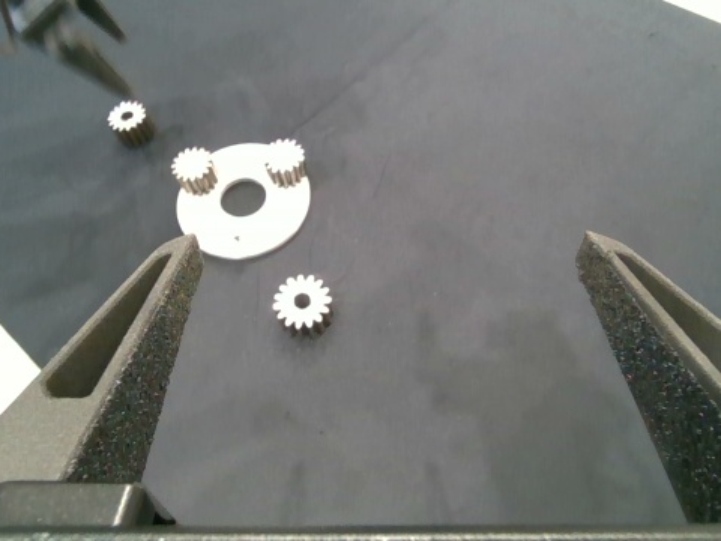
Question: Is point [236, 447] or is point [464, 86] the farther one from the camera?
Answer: Point [464, 86] is further.

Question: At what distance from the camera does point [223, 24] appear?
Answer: Around 62.1cm.

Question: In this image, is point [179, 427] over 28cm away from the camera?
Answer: yes

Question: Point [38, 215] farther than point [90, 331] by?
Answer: Approximately 41.8cm.

